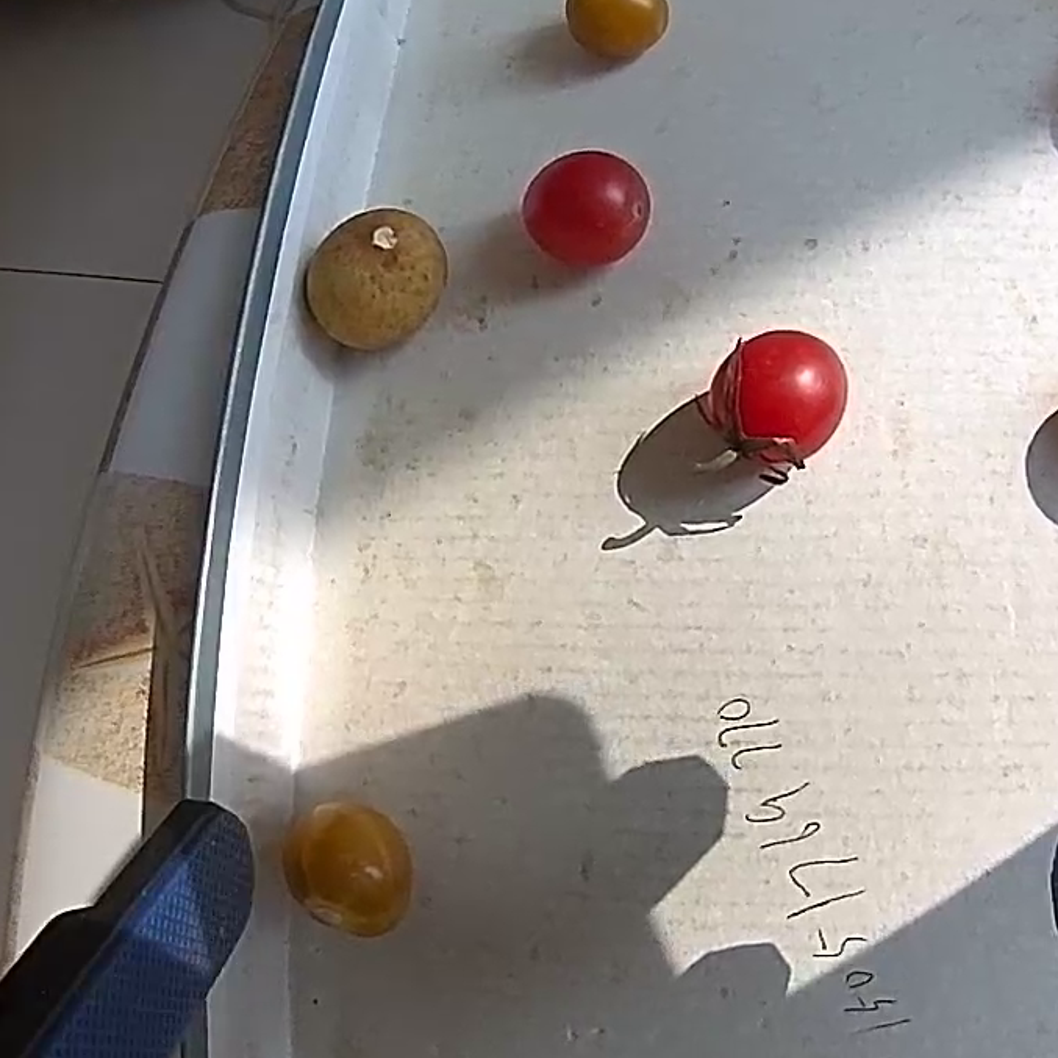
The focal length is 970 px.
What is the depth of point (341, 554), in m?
0.18
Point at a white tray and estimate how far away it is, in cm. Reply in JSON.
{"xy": [616, 1040], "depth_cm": 15.1}
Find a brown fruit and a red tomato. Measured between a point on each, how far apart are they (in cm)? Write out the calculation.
Brown fruit: pixel (372, 271), depth: about 16.7 cm
Red tomato: pixel (589, 200), depth: about 16.7 cm
Difference across the image: about 4.2 cm
Depth difference = 16.7 - 16.7 = 0.0 cm
Total distance = sqrt(difference across the image^2 + depth difference^2) = sqrt(4.2^2 + 0.0^2) = 4.2 cm
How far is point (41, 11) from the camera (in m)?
1.12
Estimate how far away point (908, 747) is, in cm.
15.5
